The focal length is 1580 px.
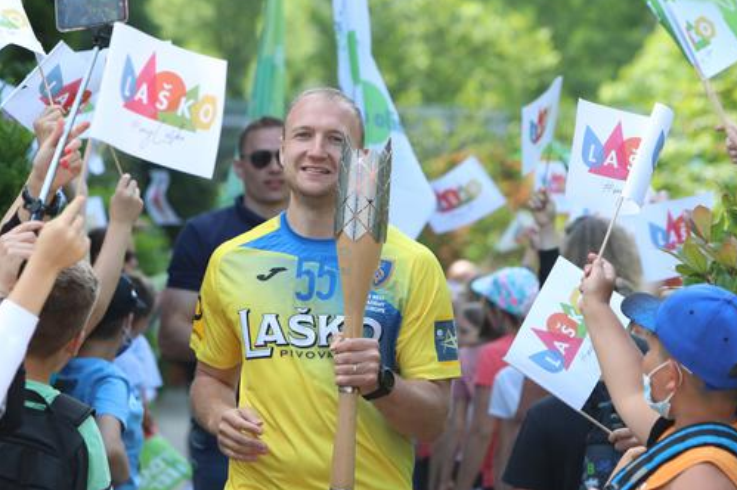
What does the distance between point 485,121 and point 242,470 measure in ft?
114

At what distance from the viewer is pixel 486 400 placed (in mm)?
7856

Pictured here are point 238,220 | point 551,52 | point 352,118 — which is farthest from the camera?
point 551,52

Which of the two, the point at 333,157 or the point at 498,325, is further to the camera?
the point at 498,325

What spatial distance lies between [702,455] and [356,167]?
1.40 metres

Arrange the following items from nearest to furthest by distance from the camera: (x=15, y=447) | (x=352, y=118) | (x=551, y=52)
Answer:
(x=15, y=447), (x=352, y=118), (x=551, y=52)

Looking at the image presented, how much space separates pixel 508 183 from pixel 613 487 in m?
17.9

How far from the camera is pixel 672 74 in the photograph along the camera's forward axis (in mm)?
23911

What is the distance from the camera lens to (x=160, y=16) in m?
58.1

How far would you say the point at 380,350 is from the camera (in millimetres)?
4780

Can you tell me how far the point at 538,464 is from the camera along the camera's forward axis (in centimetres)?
561

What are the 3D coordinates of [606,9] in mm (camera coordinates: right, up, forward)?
(9784, 9691, 65287)

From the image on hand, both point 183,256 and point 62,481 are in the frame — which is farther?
point 183,256

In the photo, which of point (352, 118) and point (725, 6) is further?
point (725, 6)

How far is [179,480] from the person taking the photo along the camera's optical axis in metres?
7.43

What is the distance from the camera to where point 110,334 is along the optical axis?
616cm

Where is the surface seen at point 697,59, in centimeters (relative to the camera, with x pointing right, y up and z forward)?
(149, 84, 716)

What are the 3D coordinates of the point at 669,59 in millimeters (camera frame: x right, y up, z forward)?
(4647, 2858, 24464)

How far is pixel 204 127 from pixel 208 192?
1135 inches

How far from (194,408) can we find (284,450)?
1.89 feet

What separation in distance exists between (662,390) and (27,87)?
3.02 metres

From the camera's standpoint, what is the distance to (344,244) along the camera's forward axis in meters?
4.56

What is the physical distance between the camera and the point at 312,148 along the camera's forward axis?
16.6 ft
